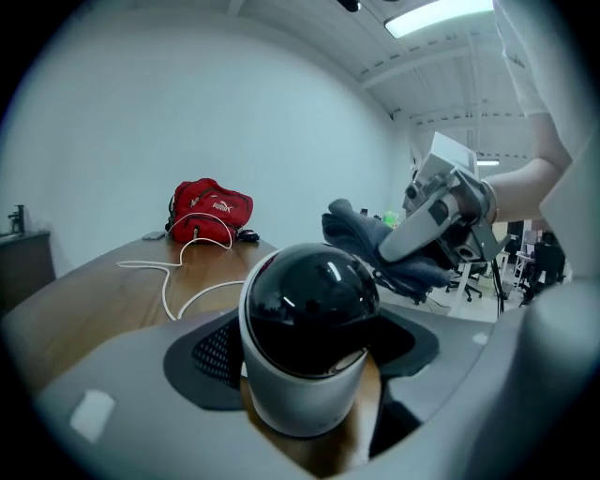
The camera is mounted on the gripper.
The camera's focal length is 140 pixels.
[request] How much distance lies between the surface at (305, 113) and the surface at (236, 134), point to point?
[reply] Roughly 23.7 inches
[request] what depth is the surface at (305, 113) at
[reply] Roughly 36.3 inches
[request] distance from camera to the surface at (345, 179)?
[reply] Roughly 50.0 inches
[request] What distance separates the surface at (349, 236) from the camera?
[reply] Roughly 5.9 inches
